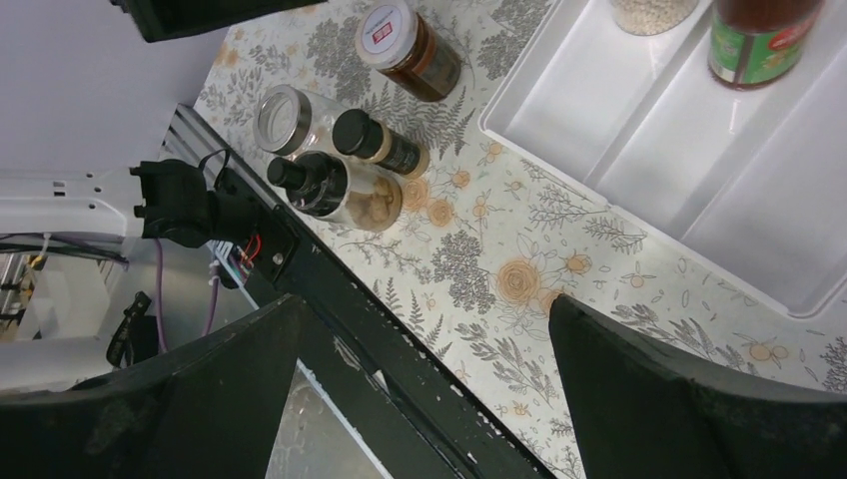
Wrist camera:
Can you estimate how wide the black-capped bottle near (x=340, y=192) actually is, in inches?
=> 2.3 in
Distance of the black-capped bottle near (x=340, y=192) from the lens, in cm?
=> 38.4 cm
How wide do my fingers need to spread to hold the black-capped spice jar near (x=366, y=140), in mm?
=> 35 mm
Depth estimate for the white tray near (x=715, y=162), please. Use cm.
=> 31.4 cm
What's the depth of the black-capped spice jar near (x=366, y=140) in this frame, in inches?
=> 14.4 in
